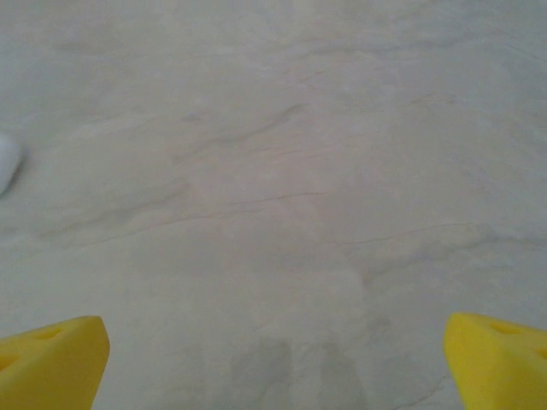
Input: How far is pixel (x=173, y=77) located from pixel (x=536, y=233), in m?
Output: About 0.261 m, straight-line.
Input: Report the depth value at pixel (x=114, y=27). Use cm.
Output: Close to 26.8 cm.
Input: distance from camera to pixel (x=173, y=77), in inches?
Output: Pixel (x=173, y=77) sits about 9.7 in away.
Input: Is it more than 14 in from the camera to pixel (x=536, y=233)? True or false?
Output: False.
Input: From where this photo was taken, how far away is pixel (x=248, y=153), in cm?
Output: The depth is 21.9 cm.
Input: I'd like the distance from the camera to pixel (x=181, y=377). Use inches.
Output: Looks like 6.4 in.
